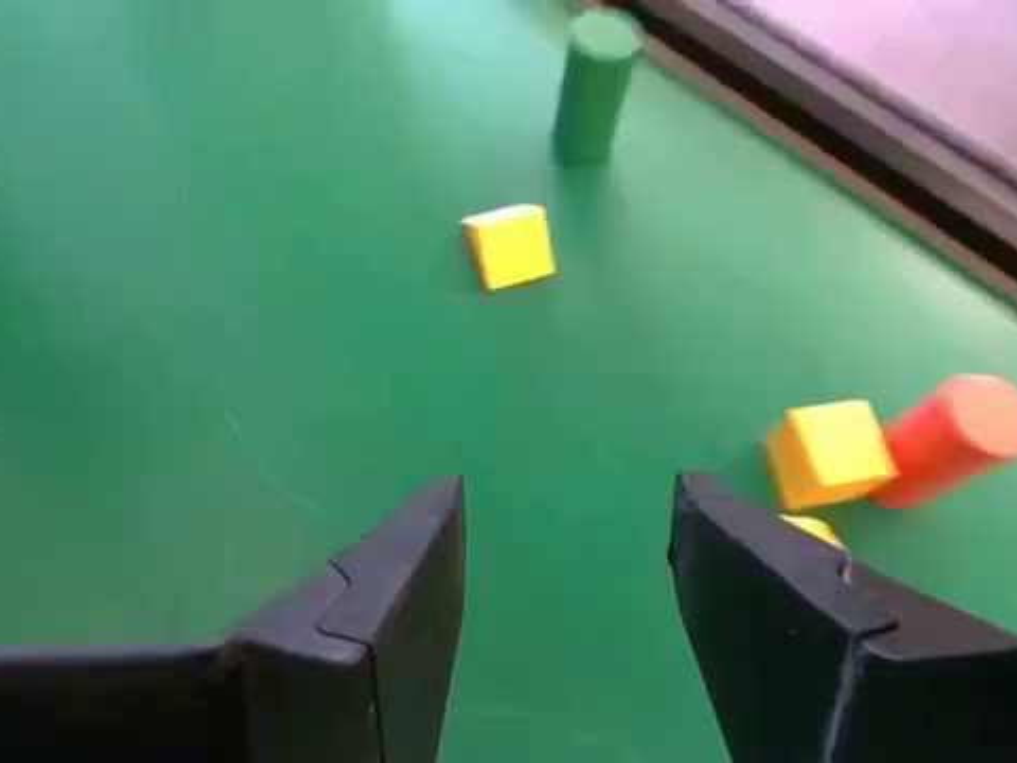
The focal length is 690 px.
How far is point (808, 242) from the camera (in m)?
0.32
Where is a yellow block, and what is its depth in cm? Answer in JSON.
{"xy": [509, 244], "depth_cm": 28.9}
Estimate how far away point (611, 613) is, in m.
0.24
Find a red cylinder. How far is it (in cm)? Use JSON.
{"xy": [958, 431], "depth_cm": 21.4}
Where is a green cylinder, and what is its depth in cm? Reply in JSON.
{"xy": [596, 85], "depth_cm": 29.3}
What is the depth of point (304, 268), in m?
0.29
